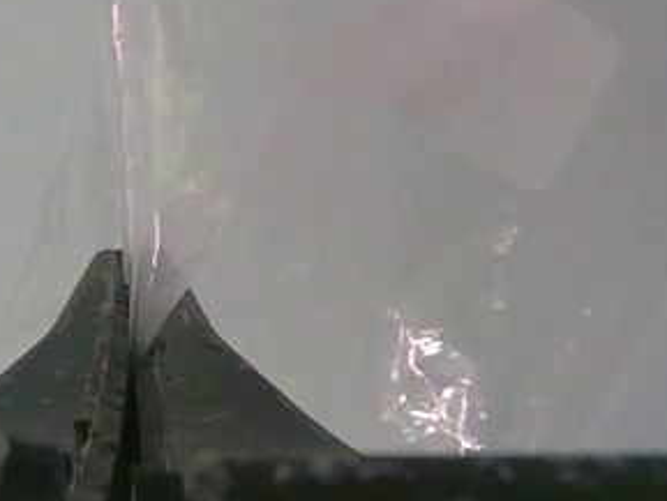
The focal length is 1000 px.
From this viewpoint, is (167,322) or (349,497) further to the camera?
(167,322)

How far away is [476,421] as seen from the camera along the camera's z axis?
35.1 centimetres

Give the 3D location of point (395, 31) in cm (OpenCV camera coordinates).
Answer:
(2.2, -8.2, 37.6)

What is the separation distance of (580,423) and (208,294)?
0.426 feet

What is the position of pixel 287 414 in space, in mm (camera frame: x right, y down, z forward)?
(-4, 14, 89)

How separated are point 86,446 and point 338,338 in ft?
0.884

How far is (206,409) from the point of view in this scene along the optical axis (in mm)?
87

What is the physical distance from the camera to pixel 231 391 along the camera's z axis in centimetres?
9.3

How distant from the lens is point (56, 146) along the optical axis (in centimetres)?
34.6

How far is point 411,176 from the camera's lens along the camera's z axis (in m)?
0.364

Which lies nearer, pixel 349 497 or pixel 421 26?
pixel 349 497

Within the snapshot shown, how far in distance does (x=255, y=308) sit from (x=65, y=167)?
8.4 centimetres

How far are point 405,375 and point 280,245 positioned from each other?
0.196 feet

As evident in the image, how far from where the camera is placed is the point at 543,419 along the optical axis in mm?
355

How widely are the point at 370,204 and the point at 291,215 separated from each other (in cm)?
2.8

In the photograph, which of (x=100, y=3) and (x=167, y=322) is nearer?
(x=167, y=322)

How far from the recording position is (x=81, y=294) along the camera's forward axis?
0.389 feet

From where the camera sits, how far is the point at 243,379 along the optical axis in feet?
0.316

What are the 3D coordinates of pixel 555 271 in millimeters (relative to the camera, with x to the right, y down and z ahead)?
(74, 6, 366)

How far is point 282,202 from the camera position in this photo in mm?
353

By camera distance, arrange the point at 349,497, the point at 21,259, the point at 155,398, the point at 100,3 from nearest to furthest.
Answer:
the point at 349,497 → the point at 155,398 → the point at 21,259 → the point at 100,3

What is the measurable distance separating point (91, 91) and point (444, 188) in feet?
0.431

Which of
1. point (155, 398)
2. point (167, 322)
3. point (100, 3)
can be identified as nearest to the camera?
point (155, 398)
